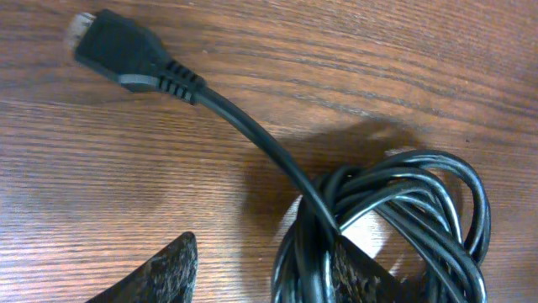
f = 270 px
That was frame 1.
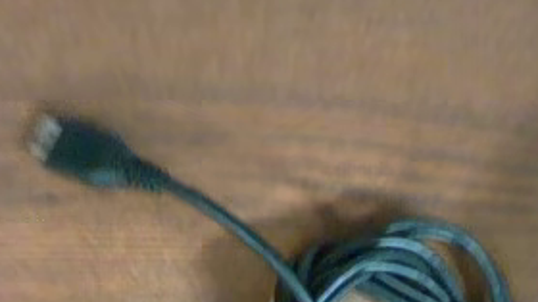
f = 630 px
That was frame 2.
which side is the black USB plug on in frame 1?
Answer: left
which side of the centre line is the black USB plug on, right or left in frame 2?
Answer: left
